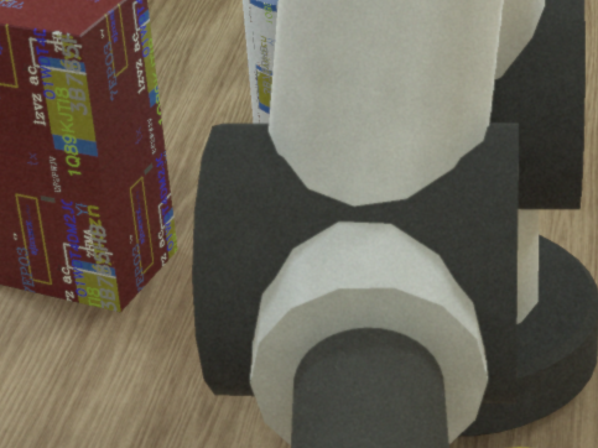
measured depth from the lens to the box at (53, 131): 764 mm
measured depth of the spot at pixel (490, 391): 563 mm
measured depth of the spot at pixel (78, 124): 754 mm
